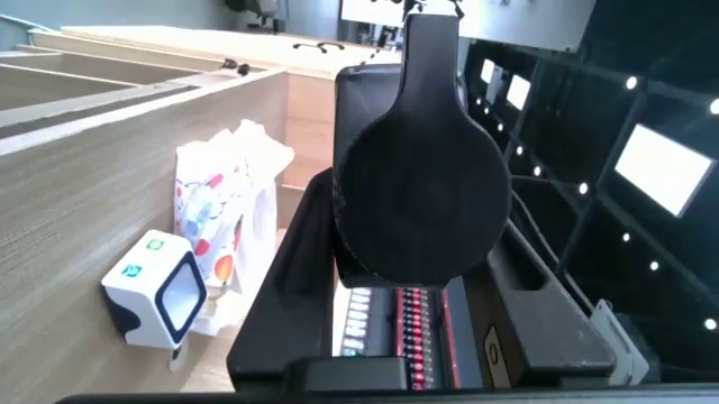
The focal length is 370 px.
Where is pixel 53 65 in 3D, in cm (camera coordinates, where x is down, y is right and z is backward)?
(-35.0, -78.1, -93.2)

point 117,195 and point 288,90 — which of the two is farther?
point 288,90

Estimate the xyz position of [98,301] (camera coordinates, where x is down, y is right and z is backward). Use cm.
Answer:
(10.6, -27.7, -38.8)

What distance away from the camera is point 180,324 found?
44.3 centimetres

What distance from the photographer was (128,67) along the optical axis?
37.39 inches

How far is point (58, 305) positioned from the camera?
338 mm

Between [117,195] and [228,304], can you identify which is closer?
[117,195]

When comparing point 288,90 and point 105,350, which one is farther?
point 288,90

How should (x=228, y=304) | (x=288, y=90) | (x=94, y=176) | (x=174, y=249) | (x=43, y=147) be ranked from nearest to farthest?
1. (x=43, y=147)
2. (x=94, y=176)
3. (x=174, y=249)
4. (x=228, y=304)
5. (x=288, y=90)

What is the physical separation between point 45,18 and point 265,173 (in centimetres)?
102.4

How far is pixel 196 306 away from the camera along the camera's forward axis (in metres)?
0.479

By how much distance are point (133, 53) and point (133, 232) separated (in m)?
0.776

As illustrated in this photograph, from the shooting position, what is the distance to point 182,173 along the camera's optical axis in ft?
1.579

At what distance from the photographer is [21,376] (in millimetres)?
312

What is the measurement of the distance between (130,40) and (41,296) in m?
0.951

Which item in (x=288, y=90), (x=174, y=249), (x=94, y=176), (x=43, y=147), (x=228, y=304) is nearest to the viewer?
(x=43, y=147)

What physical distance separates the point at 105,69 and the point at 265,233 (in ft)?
2.282

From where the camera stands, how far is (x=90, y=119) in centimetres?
35.3

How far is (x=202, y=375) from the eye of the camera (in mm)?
645

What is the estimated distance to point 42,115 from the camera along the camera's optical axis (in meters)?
0.401

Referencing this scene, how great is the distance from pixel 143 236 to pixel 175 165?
104mm

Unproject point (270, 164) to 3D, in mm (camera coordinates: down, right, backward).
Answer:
(-56, -132, -551)

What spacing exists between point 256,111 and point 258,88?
49mm
